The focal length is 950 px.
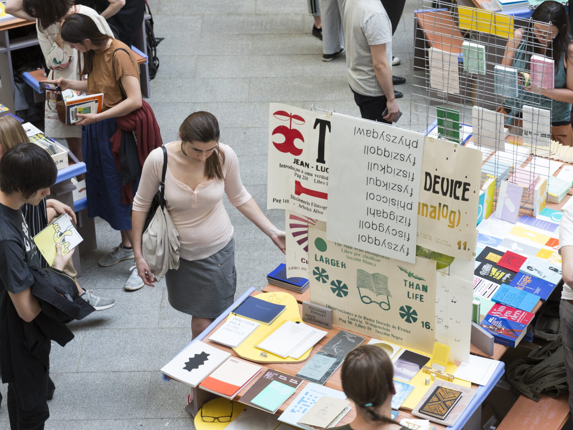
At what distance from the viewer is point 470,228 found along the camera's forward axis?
355 cm

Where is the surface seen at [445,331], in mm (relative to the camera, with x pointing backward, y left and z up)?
(-3856, -653, -477)

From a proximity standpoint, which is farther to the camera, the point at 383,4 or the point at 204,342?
the point at 383,4

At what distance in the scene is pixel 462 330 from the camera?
3815 millimetres

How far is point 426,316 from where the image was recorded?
3865 mm

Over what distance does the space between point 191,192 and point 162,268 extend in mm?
402

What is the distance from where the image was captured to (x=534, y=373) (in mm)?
4355

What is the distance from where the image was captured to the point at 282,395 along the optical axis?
3799 millimetres

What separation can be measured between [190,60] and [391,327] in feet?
15.8

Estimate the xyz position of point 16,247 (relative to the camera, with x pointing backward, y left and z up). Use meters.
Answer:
(-3.70, 1.03, -0.12)

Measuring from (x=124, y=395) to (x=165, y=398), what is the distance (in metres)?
0.22

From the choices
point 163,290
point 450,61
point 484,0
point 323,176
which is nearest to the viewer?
point 323,176

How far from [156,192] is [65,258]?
50cm

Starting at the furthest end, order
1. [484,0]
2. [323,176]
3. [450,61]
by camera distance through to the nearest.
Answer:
[484,0] > [450,61] > [323,176]

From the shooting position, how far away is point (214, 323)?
4261mm

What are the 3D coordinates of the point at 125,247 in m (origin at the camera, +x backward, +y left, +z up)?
(-6.07, 1.02, -0.21)

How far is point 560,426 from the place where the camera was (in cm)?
414

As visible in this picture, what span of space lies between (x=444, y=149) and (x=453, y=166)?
0.07 meters

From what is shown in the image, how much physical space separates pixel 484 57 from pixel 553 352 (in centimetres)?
148

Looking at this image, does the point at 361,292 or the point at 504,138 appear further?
the point at 504,138

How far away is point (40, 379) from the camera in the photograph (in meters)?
3.94

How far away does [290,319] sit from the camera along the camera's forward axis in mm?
4246

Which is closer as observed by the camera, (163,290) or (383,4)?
(163,290)
